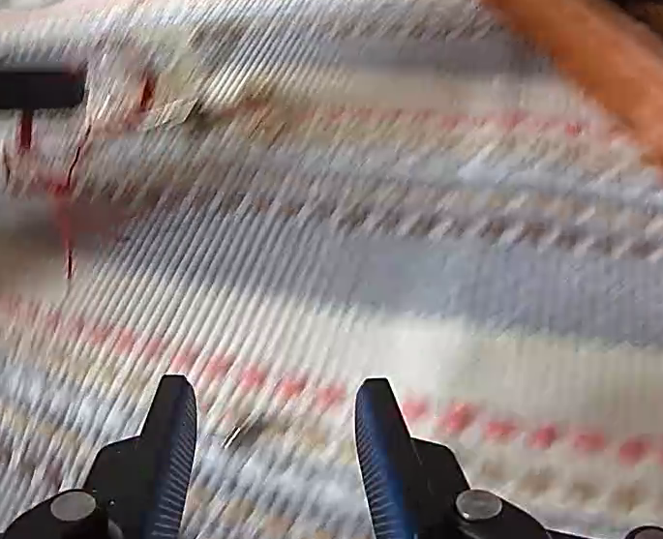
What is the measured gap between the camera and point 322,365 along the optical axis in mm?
185

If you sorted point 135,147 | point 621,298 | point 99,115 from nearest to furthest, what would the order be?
point 621,298 → point 135,147 → point 99,115

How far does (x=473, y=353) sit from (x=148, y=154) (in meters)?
0.177

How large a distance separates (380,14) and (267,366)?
0.680 ft

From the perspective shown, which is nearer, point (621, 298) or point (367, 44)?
point (621, 298)

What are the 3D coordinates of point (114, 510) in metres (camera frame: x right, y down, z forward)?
(-0.029, 0.034, 0.074)

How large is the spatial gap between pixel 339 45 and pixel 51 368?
205 mm

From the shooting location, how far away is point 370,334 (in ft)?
0.615

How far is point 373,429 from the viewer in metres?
0.106

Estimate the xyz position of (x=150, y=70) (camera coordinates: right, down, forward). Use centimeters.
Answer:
(-10.2, -11.3, 31.4)

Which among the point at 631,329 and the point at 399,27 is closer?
the point at 631,329

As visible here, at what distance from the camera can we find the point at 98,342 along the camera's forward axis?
206 millimetres

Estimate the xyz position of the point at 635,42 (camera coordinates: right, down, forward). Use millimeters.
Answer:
(89, -63, 146)

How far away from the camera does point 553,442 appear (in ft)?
0.505

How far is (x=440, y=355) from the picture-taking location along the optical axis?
17.8 centimetres

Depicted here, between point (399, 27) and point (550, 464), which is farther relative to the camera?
point (399, 27)

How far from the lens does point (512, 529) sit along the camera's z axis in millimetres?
76

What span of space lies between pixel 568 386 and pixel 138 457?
125 millimetres

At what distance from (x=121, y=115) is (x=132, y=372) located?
15.7cm

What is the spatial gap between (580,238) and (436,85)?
102 mm

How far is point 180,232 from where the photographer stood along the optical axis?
23.2 cm

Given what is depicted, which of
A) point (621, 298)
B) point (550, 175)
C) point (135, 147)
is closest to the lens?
point (621, 298)

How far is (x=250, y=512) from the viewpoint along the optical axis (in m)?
0.159
